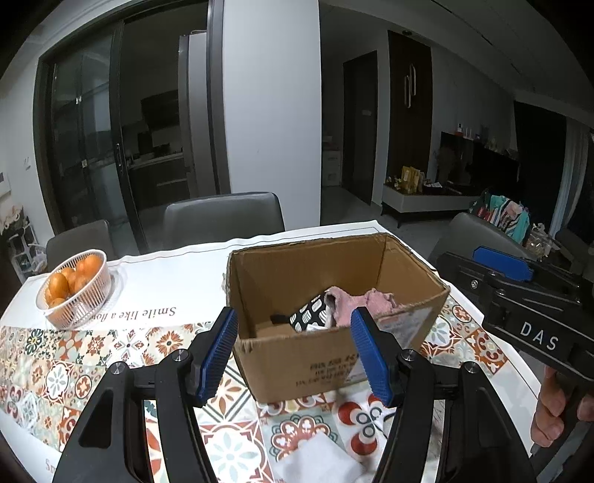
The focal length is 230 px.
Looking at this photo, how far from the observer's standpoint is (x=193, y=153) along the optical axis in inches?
52.99

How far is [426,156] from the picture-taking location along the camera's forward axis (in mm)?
2317

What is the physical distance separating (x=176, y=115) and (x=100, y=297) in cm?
329.6

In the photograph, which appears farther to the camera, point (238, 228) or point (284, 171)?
point (284, 171)

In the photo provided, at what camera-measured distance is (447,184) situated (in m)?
2.30

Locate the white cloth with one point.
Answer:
(319, 461)

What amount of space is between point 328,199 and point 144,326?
9.747ft

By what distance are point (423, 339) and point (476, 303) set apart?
12.01 inches

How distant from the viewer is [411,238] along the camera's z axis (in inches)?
82.69

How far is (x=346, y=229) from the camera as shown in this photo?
66.9 centimetres

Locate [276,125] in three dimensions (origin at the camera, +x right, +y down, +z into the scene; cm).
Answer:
(-10.7, -75.1, 120.2)

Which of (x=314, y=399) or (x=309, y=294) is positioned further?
(x=309, y=294)

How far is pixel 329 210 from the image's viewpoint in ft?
9.00

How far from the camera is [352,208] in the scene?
2809 millimetres

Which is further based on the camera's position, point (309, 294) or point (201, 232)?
point (201, 232)

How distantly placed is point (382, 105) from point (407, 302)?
2658 millimetres

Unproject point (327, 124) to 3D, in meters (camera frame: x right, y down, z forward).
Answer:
(0.549, -2.083, 3.264)

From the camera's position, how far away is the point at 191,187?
150.7 centimetres
